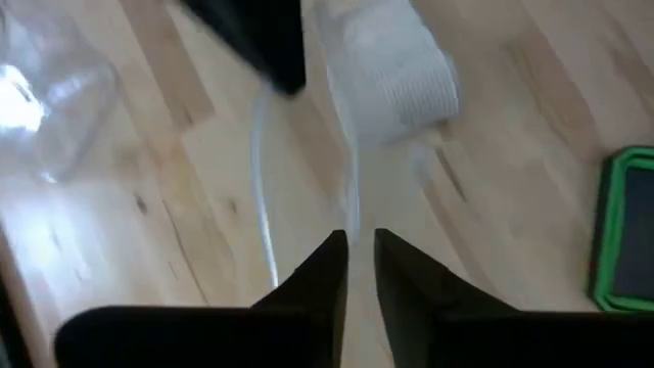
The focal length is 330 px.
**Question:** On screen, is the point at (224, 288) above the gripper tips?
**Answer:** No

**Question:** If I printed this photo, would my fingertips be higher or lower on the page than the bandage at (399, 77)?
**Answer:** Lower

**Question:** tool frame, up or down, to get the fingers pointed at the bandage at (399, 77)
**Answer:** Up

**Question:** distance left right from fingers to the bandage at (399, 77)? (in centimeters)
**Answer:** Right 3.8 cm

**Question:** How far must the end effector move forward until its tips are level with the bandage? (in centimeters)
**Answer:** 14.9 cm

